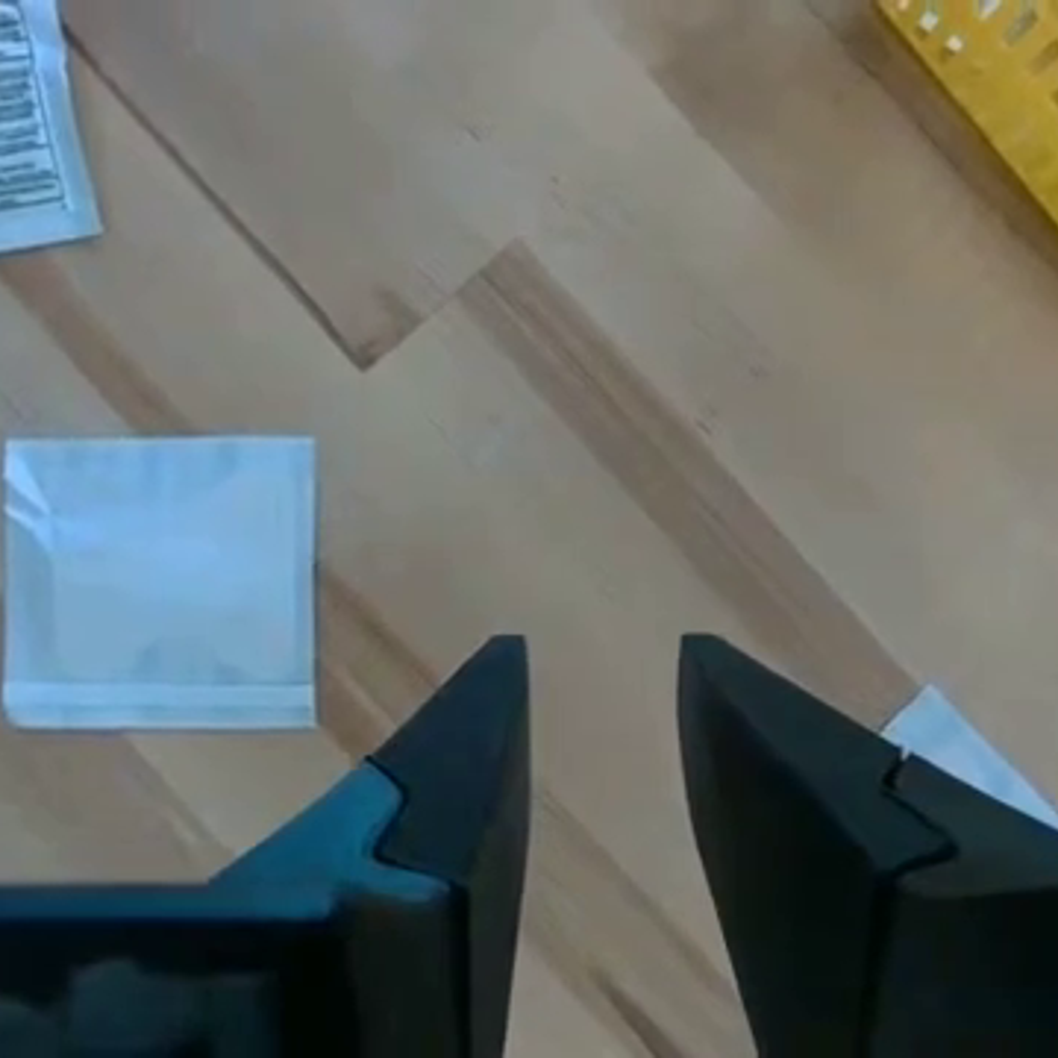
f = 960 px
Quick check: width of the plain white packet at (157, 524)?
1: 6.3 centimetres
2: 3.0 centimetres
1
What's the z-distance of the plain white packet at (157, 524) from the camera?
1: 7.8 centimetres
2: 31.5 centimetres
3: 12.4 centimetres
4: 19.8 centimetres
4
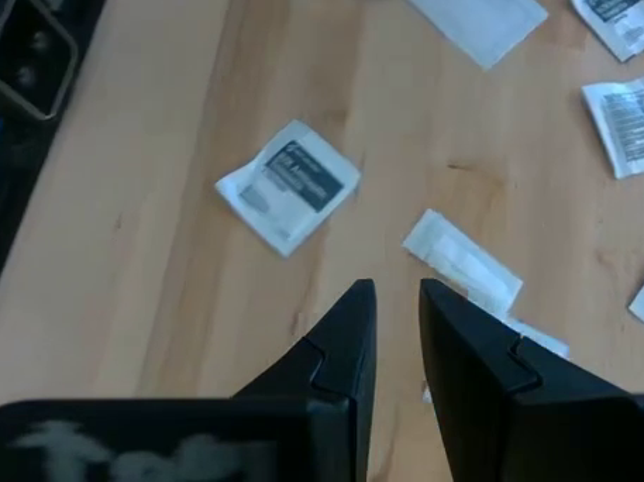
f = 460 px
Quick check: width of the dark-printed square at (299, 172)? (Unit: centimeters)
1.9 centimetres
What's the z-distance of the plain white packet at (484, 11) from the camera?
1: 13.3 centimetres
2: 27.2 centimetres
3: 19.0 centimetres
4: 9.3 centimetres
2
